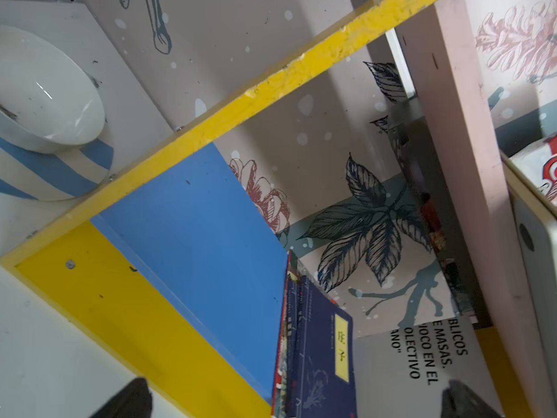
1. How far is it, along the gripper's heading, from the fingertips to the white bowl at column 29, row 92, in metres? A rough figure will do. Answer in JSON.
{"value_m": 0.30}
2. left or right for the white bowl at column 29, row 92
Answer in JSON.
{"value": "left"}
